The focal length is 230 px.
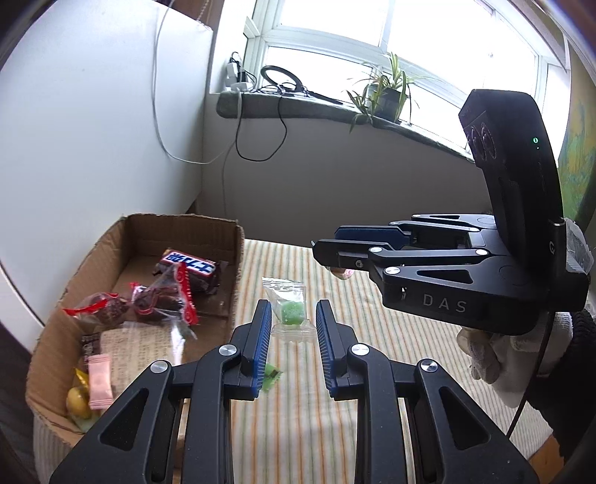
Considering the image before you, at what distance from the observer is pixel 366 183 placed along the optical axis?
0.671 m

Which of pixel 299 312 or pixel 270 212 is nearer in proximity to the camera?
pixel 299 312

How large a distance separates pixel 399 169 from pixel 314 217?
322 millimetres

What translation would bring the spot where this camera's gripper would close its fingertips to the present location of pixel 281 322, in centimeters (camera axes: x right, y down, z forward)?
(-0.6, 0.6, -1.2)

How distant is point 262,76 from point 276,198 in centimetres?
88.6

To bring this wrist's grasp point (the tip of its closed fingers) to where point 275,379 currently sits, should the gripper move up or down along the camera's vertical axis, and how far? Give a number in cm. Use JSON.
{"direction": "down", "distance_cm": 8.6}

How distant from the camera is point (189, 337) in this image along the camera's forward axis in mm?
168

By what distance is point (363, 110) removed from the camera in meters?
0.503

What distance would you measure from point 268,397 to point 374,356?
143 millimetres

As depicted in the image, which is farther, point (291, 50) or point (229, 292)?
point (291, 50)

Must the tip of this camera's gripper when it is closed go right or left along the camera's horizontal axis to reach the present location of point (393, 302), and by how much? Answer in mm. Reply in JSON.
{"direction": "right", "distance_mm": 43}

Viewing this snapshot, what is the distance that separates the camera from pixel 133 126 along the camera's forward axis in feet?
0.864

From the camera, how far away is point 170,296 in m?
0.175

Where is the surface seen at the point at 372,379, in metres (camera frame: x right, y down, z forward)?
(0.025, 0.043, 0.062)

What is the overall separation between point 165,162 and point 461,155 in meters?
0.891

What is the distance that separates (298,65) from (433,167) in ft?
3.258

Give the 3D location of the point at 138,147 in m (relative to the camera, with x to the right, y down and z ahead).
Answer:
(-0.264, -0.170, 0.297)

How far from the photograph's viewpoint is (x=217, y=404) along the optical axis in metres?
0.052

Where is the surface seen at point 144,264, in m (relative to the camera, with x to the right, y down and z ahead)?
(-0.195, 0.022, 0.253)

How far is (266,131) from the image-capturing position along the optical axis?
0.581m

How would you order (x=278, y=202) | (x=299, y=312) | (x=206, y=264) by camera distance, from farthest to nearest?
1. (x=278, y=202)
2. (x=206, y=264)
3. (x=299, y=312)

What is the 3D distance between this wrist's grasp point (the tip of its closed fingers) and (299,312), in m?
0.011

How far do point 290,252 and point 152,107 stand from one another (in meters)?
0.360

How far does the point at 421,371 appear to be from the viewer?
0.063m

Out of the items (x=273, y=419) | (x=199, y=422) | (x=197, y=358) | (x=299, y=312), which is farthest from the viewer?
(x=197, y=358)

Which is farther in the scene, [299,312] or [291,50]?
[291,50]

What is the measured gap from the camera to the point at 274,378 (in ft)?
0.607
